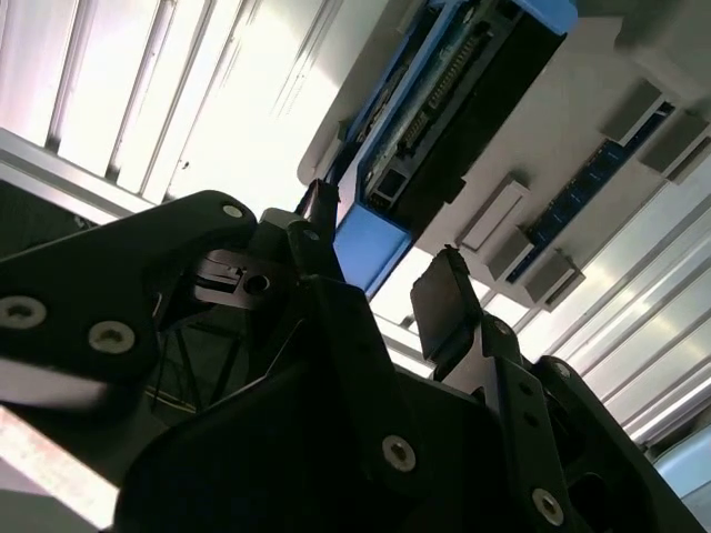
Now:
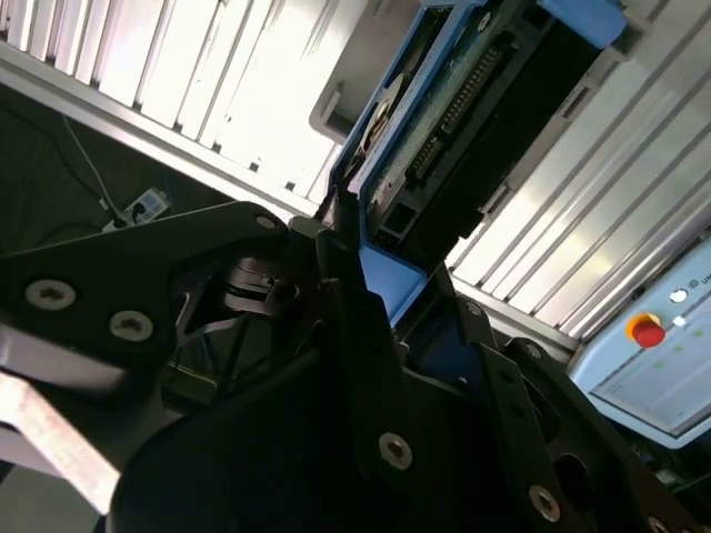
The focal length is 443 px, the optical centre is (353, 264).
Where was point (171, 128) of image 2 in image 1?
[103, 176]
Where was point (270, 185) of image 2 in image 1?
hidden
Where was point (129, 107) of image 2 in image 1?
[41, 147]
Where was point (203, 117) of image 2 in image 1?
[149, 161]
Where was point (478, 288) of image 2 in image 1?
hidden
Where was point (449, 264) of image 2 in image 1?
hidden
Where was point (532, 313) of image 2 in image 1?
hidden
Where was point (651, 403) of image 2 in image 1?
out of view
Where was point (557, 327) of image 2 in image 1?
hidden
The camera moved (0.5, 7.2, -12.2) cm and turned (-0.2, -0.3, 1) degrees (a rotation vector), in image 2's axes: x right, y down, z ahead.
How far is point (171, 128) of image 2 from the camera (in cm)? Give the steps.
Match in image 1: (103, 176)
Lens distortion: small
Corrected for the turn = (103, 176) rotated by (0.2, 0.3, -1) degrees = (104, 179)
Shift in x = 104 − 171 = -67 px
Pixels from centre = 104 − 353 = -249 px
Depth = (focal length × move right − pixels from centre × move ahead) / shift = (443 × 0.5 − (-249) × (-12.2)) / (-67) = (221.5 − 3037.8) / (-67) = -2816.3 / (-67) = 42.0 cm
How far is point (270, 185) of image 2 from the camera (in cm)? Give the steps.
Match in image 1: hidden, so can't triangulate
Depth by eye ≈ 44.8 cm
